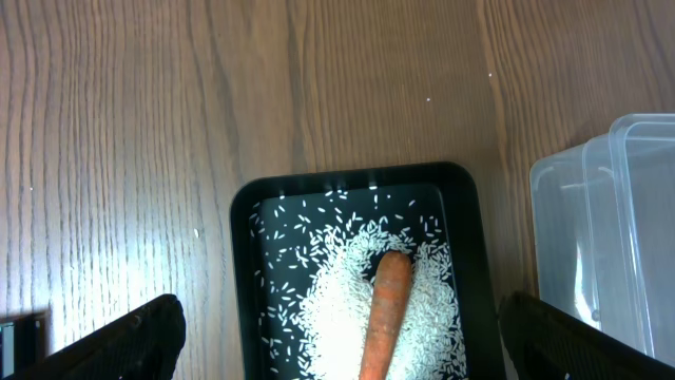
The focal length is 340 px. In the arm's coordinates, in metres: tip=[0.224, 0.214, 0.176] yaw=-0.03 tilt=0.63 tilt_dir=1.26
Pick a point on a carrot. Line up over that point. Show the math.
Carrot: at (394, 268)
Where the gripper would land: (291, 264)
Gap right in the picture: about 0.078 m
Gap up in the picture: about -0.002 m
Picture right, in the arm's axes = (cos(yaw), sin(yaw)) = (cos(-0.03), sin(-0.03)) = (1.000, -0.030)
Picture up, in the arm's axes = (-sin(yaw), cos(yaw)) = (0.030, 1.000)
Move = gap right * picture right + gap up * picture up = 0.078 * (1.000, -0.030) + (-0.002) * (0.030, 1.000) = (0.078, -0.004) m
Target = tip + move = (0.224, 0.214) + (0.078, -0.004) = (0.302, 0.210) m
Length of the move = sqrt(0.078^2 + (-0.004)^2) = 0.078 m
Lined up already (within 0.02 m)? 0.078 >= 0.02, so no
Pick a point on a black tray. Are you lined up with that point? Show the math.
Black tray: at (439, 183)
Where the gripper would land: (291, 264)
Gap right in the picture: about 0.125 m
Gap up in the picture: about 0.070 m
Picture right, in the arm's axes = (cos(yaw), sin(yaw)) = (cos(-0.03), sin(-0.03)) = (1.000, -0.030)
Picture up, in the arm's axes = (-sin(yaw), cos(yaw)) = (0.030, 1.000)
Move = gap right * picture right + gap up * picture up = 0.125 * (1.000, -0.030) + 0.070 * (0.030, 1.000) = (0.127, 0.066) m
Target = tip + move = (0.224, 0.214) + (0.127, 0.066) = (0.351, 0.280) m
Length of the move = sqrt(0.127^2 + 0.066^2) = 0.143 m
Lined up (within 0.02 m)? 0.143 >= 0.02, so no
